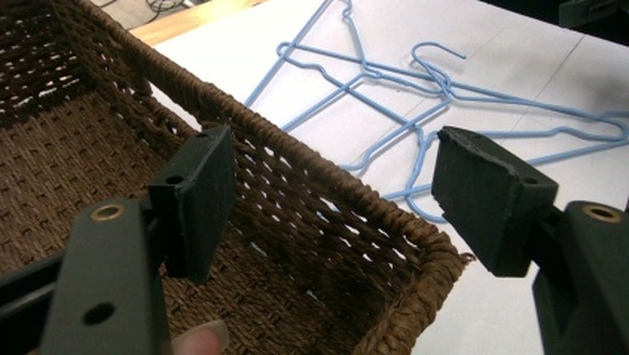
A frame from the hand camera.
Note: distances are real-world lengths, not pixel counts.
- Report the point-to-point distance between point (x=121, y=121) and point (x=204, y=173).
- 27.5 centimetres
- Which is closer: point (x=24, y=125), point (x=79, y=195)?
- point (x=79, y=195)
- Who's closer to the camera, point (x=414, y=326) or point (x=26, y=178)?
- point (x=414, y=326)
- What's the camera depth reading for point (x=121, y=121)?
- 30.7 centimetres
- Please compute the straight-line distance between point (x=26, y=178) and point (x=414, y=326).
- 31.4 centimetres
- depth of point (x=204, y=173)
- 8.6 centimetres
